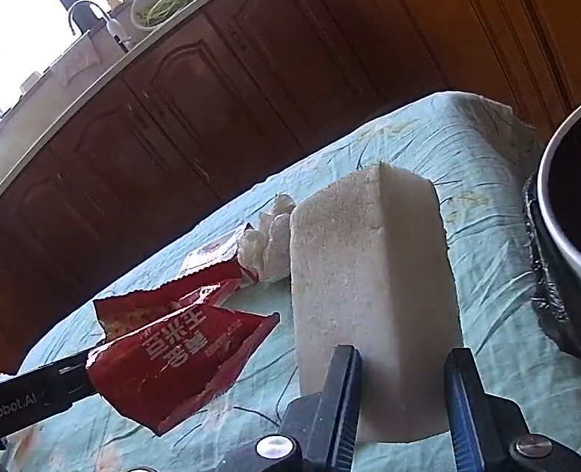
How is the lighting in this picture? The top left corner is very bright and washed out, while the wooden cabinets are fairly dark.
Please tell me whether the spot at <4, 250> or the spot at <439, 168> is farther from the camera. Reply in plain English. The spot at <4, 250> is more distant.
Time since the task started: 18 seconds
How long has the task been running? 18 seconds
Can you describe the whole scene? A tilted view shows a table with a wrinkled blue-green cover, where dark gripper fingers sit on either side of a pale block. A torn red wrapper and a crumpled white item are nearby, and part of a black-lined bin shows at the right edge. Dark reddish-brown cabinets and a counter with a faucet are in the background.
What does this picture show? A gripper is around a white block above a table with a light blue-green cover, with a red wrapper beside it.
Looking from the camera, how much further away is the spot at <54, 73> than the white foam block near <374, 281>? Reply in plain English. By about 168.9 cm.
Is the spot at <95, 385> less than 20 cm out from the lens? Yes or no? Yes.
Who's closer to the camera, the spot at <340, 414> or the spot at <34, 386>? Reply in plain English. The spot at <340, 414> is closer to the camera.
